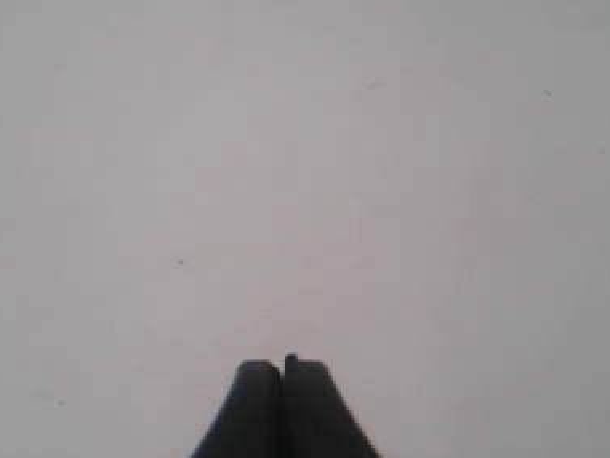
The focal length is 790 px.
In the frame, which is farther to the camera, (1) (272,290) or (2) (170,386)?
(1) (272,290)

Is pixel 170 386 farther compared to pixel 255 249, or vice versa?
pixel 255 249

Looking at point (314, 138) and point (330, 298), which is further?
point (314, 138)

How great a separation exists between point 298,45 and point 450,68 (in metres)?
0.096

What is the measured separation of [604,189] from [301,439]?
1.059 feet

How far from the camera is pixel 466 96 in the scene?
44.3 cm

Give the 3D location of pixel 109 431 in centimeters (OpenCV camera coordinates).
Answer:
(-7.2, 7.4, 28.8)

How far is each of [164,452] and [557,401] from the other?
0.465ft

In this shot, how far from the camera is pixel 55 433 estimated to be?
0.289m

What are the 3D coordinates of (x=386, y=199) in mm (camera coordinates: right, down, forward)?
(39, -14, 382)

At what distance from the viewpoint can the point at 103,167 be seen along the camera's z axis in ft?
1.354

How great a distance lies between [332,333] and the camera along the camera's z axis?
1.051 ft

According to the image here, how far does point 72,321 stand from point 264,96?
0.604 feet

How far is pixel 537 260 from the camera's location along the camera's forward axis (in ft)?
1.139

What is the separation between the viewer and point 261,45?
496mm

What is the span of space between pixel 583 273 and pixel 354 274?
9.6 cm

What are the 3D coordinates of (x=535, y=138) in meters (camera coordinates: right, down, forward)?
(0.119, -0.047, 0.412)

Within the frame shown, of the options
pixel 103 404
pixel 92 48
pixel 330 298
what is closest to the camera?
pixel 103 404

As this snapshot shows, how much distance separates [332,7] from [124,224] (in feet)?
0.767

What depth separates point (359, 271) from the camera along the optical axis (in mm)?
347

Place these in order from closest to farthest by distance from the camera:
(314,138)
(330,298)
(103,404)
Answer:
(103,404), (330,298), (314,138)

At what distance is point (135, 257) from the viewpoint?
1.183ft

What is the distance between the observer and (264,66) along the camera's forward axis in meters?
0.477
